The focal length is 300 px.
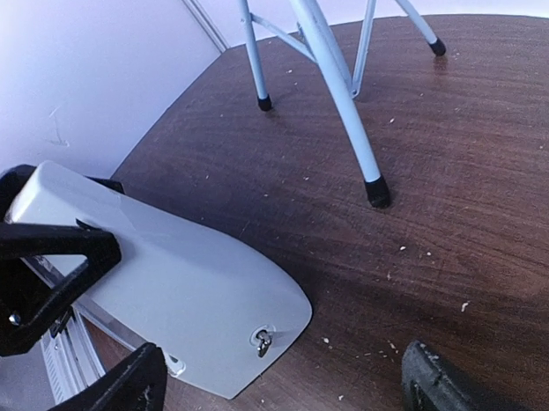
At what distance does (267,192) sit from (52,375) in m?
0.445

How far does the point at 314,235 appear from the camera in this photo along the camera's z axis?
0.866 ft

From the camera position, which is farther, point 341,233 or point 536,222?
point 341,233

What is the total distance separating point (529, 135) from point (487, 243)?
0.402ft

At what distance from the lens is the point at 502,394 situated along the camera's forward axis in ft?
0.389

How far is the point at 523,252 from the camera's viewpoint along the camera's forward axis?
16.0 centimetres

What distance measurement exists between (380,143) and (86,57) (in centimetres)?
68.8

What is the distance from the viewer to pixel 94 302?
13.8 centimetres

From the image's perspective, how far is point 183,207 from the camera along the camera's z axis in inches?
15.47

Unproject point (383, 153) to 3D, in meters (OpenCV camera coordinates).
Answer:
(0.107, -0.051, 0.278)

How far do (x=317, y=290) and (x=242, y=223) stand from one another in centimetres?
12.2

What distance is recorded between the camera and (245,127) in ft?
1.433

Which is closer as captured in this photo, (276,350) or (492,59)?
(276,350)

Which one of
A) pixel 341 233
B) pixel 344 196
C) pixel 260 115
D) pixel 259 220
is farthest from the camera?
pixel 260 115

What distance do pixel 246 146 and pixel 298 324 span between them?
0.864 ft

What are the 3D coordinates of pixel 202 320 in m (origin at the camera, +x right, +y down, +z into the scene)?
(-0.044, 0.070, 0.168)

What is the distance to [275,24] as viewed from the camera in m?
0.639

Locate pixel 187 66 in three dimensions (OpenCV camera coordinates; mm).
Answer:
(-247, -393, 760)

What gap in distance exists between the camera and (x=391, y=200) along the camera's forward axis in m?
0.243

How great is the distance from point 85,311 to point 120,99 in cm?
66.8

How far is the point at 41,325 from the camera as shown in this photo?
0.102 m

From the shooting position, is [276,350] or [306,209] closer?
[276,350]

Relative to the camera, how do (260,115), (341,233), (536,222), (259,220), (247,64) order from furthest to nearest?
(247,64), (260,115), (259,220), (341,233), (536,222)
